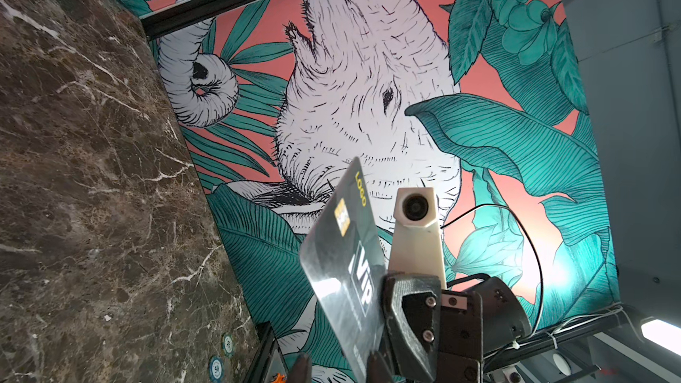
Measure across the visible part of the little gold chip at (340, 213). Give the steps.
Actual span: about 1.1 cm
Edge pixels: (338, 203), (346, 231)
Span in the image = sqrt((346 - 338)^2 + (231 - 203)^2) = 29 px
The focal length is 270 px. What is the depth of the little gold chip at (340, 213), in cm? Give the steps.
Distance from the camera = focal length * actual span / span in the image = 270 * 1.1 / 29 = 10.2 cm
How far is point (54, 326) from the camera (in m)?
0.239
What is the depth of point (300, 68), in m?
0.646
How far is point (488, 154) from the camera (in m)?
0.663
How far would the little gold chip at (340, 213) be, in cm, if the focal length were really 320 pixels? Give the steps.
Distance from the camera = focal length * actual span / span in the image = 320 * 1.1 / 29 = 12.1 cm
